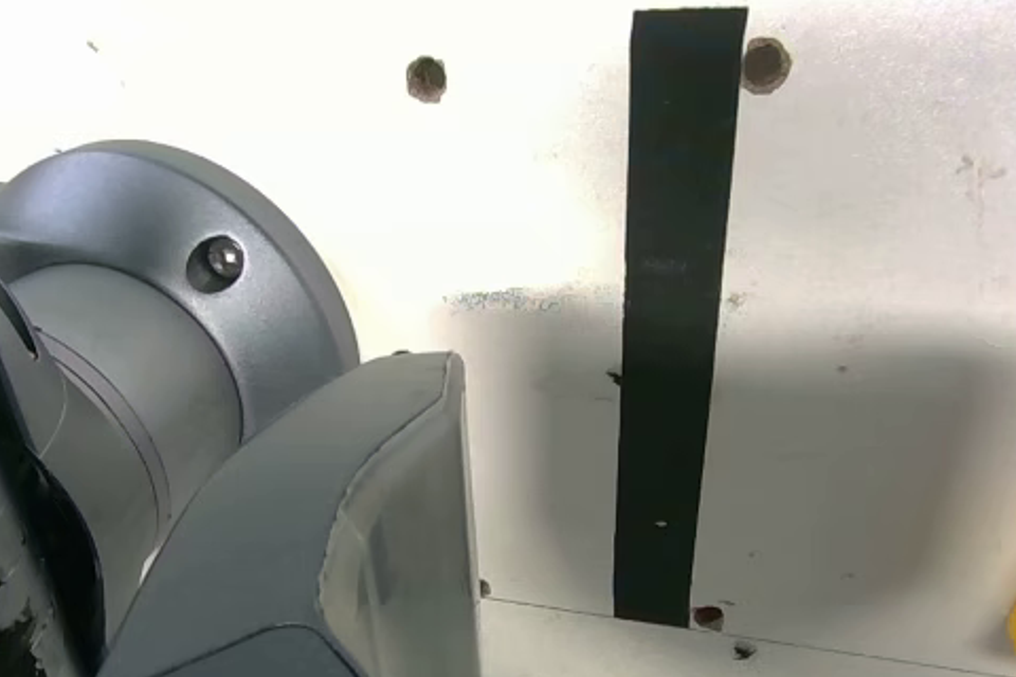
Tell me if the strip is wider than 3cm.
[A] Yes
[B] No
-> B
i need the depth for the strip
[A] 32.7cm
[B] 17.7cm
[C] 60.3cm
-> B
